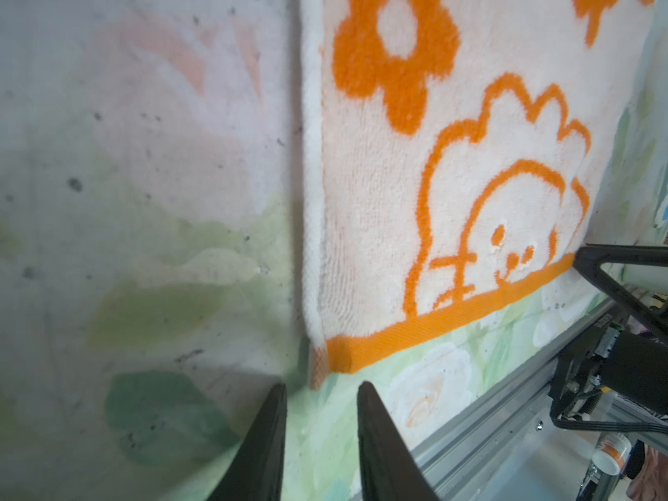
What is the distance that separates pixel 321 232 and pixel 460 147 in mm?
65

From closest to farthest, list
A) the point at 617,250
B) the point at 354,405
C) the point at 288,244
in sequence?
the point at 288,244
the point at 354,405
the point at 617,250

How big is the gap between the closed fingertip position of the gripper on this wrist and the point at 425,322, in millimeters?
61

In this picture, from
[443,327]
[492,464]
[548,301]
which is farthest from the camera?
[492,464]

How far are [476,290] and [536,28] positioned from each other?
11.0cm

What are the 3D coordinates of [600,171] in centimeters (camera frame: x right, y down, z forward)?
(19.0, -5.3, 20.7)

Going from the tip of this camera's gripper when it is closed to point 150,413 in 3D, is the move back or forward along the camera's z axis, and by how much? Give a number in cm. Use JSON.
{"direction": "back", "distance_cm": 2.1}

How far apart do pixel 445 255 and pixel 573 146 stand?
11.5 cm

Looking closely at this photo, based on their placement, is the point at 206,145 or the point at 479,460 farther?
the point at 479,460

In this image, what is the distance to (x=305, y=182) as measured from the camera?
0.080 meters

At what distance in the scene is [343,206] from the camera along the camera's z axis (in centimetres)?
8.7

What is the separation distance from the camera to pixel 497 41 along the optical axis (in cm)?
10.3

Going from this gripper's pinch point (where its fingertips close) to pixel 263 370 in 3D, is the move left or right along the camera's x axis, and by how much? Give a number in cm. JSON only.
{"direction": "left", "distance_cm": 1.8}

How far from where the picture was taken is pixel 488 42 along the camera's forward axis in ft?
0.329

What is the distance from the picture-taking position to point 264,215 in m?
0.077

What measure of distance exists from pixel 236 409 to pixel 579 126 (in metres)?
0.217

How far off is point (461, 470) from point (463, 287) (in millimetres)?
158

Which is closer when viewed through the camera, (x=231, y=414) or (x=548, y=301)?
(x=231, y=414)

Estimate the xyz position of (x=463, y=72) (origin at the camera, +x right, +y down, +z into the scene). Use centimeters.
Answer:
(4.5, -5.8, 9.8)

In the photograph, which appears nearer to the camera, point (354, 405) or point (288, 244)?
point (288, 244)

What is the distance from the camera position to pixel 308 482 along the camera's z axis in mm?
120

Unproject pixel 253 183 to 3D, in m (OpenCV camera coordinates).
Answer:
(-0.021, -0.017, 0.072)

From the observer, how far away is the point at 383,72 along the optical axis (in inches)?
3.17

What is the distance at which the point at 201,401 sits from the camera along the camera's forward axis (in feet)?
0.268

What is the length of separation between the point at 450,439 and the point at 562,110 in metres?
0.193

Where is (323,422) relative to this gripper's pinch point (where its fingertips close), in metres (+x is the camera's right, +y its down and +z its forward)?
(0.000, 0.016, 0.019)

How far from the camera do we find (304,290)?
90 mm
